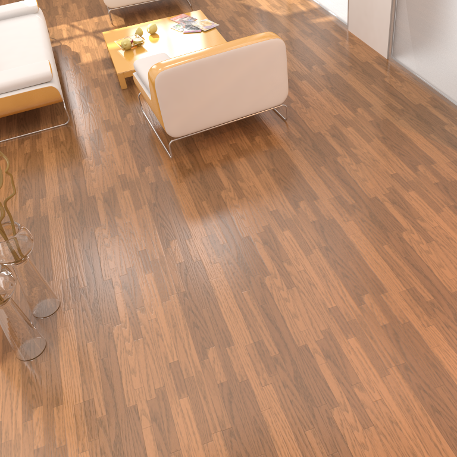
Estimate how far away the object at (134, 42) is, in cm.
479.2
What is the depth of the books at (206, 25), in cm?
497.1
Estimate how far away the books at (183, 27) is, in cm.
503.3
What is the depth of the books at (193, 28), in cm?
497.0
